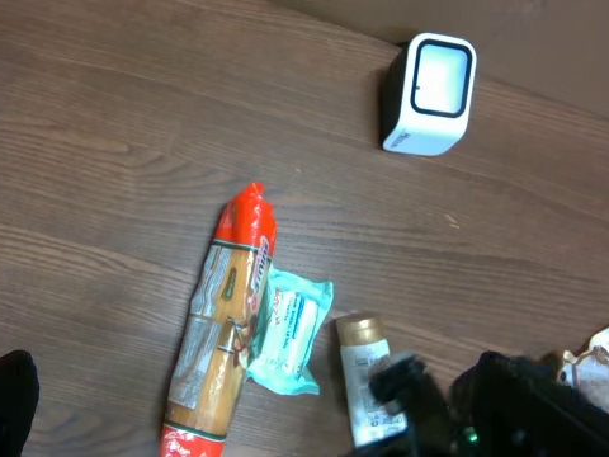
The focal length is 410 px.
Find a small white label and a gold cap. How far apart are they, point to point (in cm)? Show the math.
Small white label: pixel (374, 425), depth ≈ 41.5 cm
Gold cap: pixel (360, 329), depth ≈ 43.6 cm
Offset across the image ≈ 9.3 cm
Depth offset = 43.6 - 41.5 = 2.1 cm
Straight-line distance = √(offset across the image² + depth offset²) = √(9.3² + 2.1²) = 9.5 cm
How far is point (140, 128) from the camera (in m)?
0.48
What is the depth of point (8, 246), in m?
0.42
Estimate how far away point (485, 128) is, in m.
0.57
